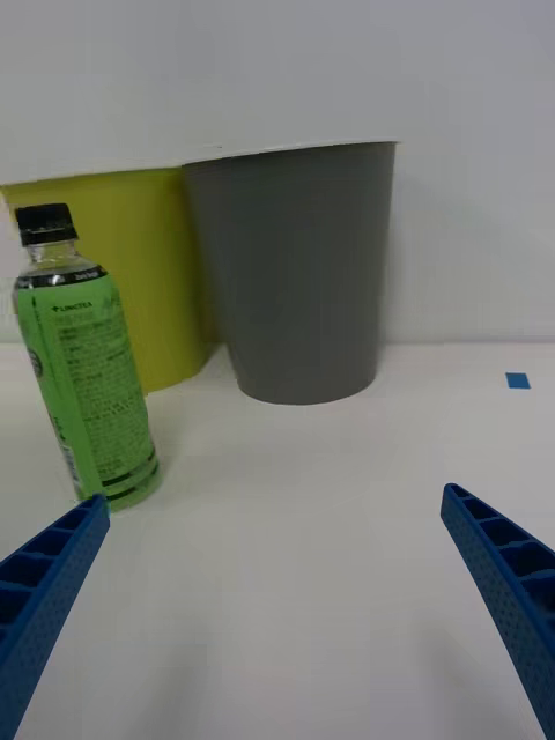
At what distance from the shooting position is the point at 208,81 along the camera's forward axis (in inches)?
19.59

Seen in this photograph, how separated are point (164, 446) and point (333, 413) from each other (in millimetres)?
157

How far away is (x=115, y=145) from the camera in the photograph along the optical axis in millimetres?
555

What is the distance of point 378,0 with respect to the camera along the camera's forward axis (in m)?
0.432

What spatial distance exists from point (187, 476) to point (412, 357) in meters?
0.306

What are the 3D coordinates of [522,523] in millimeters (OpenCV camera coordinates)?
(154, 93, 279)

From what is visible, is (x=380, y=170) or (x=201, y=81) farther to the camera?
(x=201, y=81)

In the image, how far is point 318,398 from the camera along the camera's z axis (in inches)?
17.53

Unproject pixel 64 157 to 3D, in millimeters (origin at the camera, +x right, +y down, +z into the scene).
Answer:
(-269, -278, 580)

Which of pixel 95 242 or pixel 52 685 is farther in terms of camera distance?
pixel 95 242

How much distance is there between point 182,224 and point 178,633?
1.240 feet

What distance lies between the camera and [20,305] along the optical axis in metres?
0.266

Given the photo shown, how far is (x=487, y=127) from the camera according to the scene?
17.91 inches

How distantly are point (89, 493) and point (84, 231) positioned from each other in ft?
0.787

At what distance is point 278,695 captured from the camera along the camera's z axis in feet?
0.653

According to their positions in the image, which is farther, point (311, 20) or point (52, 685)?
point (311, 20)

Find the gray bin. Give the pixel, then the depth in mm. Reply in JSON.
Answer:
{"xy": [301, 271], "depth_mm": 385}

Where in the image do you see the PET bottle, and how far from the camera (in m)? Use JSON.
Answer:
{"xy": [86, 376], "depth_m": 0.284}

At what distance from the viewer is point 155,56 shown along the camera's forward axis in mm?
500
